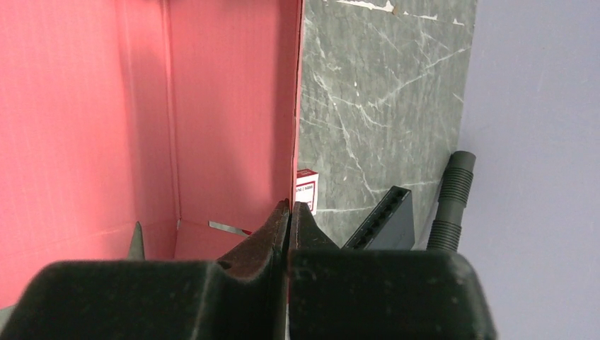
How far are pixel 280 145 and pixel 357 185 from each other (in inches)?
8.16

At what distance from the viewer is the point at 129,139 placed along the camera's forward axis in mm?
155

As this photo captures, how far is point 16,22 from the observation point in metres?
0.114

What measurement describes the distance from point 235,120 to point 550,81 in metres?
0.520

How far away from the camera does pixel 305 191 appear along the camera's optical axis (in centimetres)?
24.8

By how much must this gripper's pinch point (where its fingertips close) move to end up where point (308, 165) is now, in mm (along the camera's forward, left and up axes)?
(119, -9, 21)

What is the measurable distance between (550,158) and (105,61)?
1.948ft

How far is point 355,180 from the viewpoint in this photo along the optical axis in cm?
33.2

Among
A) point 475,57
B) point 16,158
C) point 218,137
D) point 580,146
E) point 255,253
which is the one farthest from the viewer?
point 475,57

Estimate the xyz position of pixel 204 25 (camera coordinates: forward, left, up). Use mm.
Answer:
(149, 49, 69)

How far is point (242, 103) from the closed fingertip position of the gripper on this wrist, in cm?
5.7

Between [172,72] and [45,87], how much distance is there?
0.183 ft

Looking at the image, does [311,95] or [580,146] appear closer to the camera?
[311,95]

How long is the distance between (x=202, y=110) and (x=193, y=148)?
0.073 feet

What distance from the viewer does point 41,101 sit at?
0.124 m

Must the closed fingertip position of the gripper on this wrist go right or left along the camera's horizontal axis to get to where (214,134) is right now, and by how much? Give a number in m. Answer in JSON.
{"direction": "left", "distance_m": 0.042}

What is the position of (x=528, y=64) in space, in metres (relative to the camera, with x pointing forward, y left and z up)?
(0.473, -0.347, 0.161)

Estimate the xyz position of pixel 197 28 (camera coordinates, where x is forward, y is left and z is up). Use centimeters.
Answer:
(15.1, 5.3, 6.9)

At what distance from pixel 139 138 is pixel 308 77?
136 mm

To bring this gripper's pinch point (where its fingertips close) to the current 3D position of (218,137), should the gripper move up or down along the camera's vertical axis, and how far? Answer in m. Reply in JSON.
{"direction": "up", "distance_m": 0.035}

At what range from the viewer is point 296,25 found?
0.127 meters

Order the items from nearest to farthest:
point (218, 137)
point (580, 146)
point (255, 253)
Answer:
point (255, 253) < point (218, 137) < point (580, 146)

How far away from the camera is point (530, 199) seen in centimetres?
51.8

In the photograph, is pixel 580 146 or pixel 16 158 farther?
pixel 580 146

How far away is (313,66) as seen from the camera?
0.247m

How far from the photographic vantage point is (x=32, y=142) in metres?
0.125

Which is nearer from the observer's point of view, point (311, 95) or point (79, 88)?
point (79, 88)
